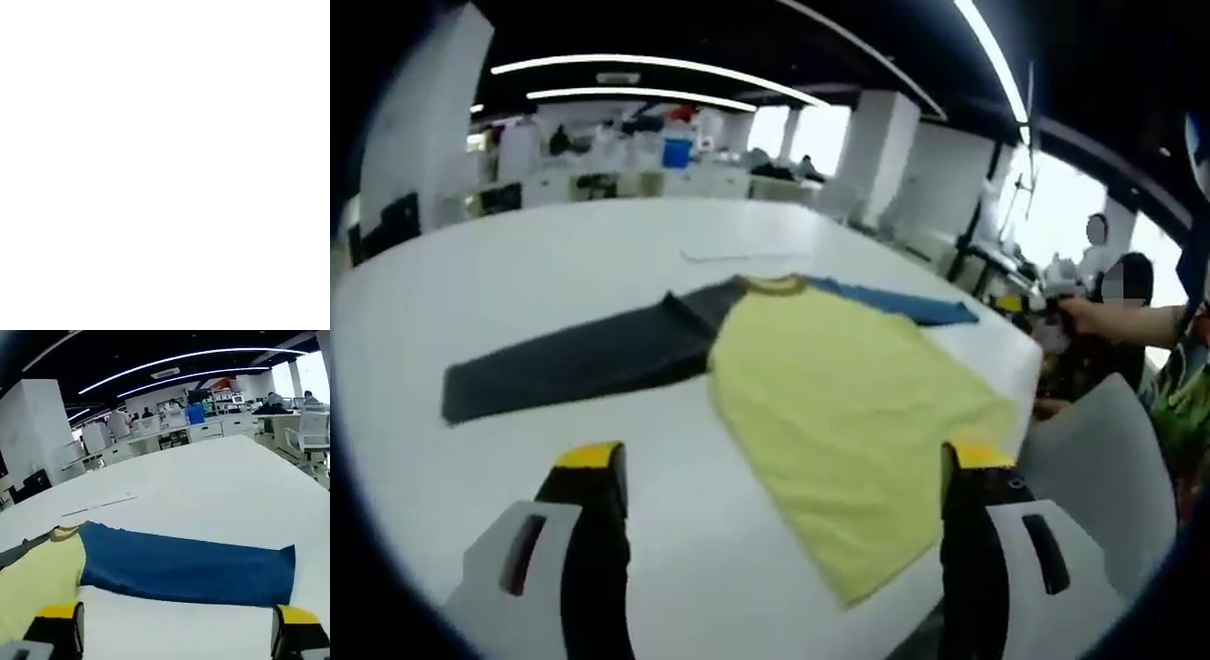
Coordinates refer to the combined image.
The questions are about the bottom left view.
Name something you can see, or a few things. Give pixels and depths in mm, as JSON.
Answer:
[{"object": "thin pale strip", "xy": [99, 504], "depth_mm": 572}, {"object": "chair", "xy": [313, 434], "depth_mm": 1621}, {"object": "blue sleeve", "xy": [186, 574], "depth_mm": 231}]

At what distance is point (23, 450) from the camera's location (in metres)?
2.32

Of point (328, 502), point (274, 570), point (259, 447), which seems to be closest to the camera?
point (274, 570)

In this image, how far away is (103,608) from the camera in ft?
0.69

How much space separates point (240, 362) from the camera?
496.0 centimetres

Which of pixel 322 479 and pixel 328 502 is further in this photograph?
pixel 322 479

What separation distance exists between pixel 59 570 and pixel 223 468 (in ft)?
1.66

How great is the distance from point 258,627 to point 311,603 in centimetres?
6.5

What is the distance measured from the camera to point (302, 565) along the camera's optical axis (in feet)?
0.59

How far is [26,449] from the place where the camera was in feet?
7.59

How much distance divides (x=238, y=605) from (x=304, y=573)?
0.297ft

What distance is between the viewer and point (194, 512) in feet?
1.23

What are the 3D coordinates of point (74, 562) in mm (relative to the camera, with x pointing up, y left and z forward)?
(-125, 177, 323)

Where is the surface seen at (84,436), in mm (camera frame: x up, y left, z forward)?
(798, 1071, 2336)

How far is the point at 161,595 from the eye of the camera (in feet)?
0.69

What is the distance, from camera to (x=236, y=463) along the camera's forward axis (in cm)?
57.2

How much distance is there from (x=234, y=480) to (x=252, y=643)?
1.279 feet
